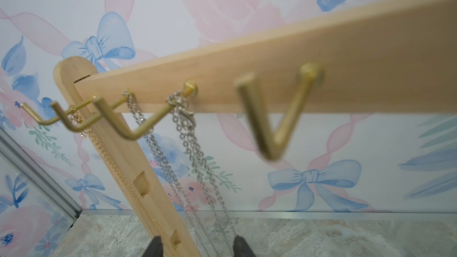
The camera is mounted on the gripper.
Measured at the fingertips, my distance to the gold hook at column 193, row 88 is 71 mm.
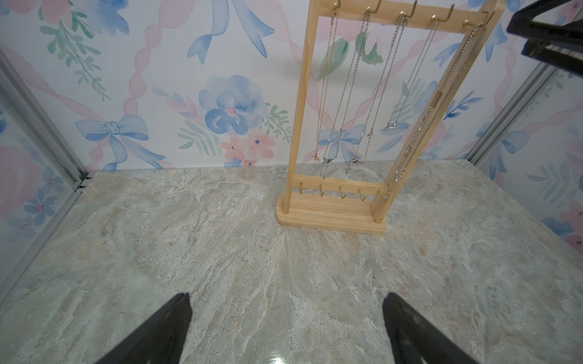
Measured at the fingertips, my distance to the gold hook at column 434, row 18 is 326 mm.
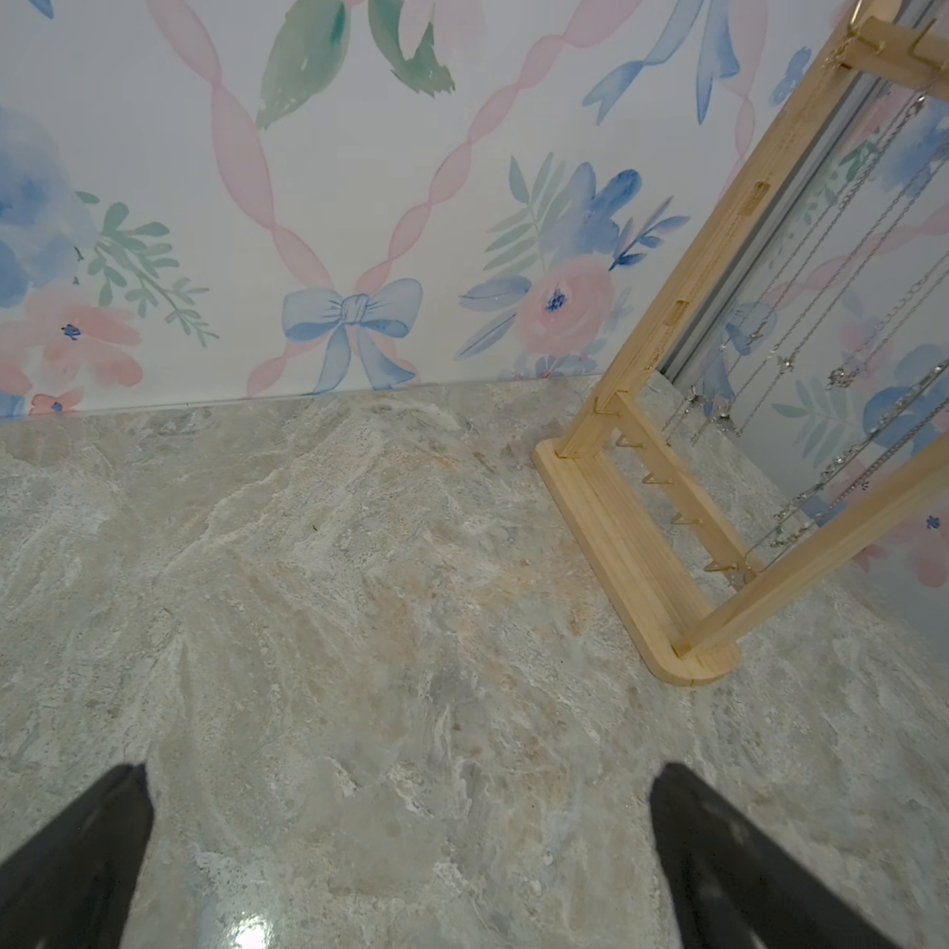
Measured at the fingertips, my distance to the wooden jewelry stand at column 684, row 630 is 412 mm.
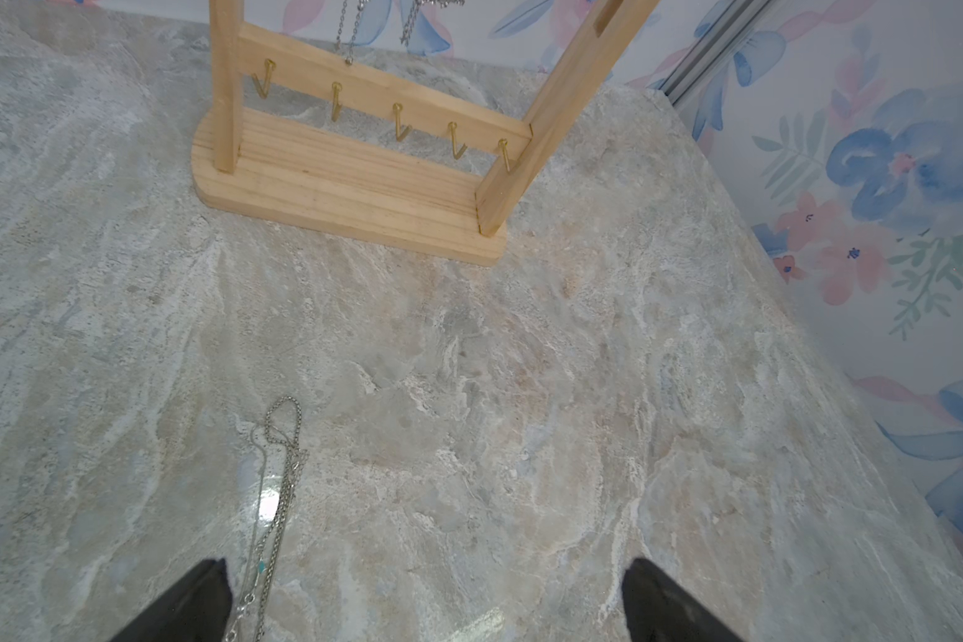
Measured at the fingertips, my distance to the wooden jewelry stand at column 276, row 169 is 297 mm.
